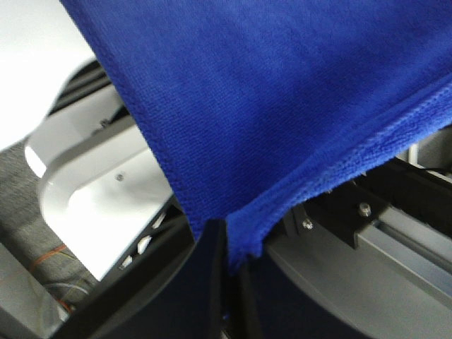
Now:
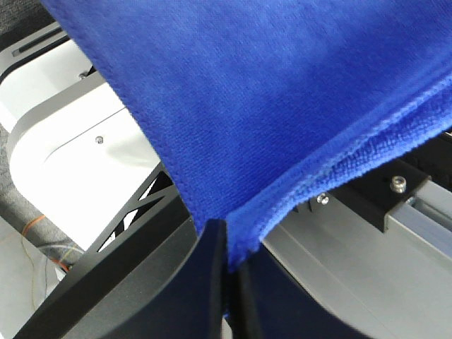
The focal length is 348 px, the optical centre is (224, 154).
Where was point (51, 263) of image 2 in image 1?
[54, 302]
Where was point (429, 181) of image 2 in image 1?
[389, 207]
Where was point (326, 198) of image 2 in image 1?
[310, 224]
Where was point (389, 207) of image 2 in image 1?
[357, 228]
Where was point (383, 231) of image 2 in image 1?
[354, 247]
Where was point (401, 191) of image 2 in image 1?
[367, 215]
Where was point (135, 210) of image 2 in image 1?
[150, 237]
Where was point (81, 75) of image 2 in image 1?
[102, 123]
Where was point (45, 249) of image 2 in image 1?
[49, 287]
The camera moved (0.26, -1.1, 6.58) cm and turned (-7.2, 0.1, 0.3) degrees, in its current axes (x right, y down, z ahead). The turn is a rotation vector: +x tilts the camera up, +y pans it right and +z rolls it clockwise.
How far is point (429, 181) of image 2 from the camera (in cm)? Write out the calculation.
In image 1: (389, 207)
Lens distortion: small
With the camera's turn undone = (389, 207) rotated by (7.2, -0.1, -0.3) degrees = (387, 162)
Shift in x = 387 - 429 = -42 px
Pixels from centre = 387 - 224 = 163 px
Depth = (focal length * move right - pixels from centre * move ahead) / shift = (348 * 0.26 - 163 * 6.58) / (-42) = (90.48 - 1072.54) / (-42) = -982.06 / (-42) = 23.4 cm
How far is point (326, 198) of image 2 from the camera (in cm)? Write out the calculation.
In image 1: (310, 224)
Lens distortion: small
With the camera's turn undone = (310, 224) rotated by (7.2, -0.1, -0.3) degrees = (308, 179)
Shift in y = 179 - 198 = -19 px
Pixels from centre = 179 - 154 = 25 px
Depth = (focal length * move down - pixels from centre * move ahead) / shift = (348 * (-1.1) - 25 * 6.58) / (-19) = (-382.8 - 164.5) / (-19) = -547.3 / (-19) = 28.8 cm
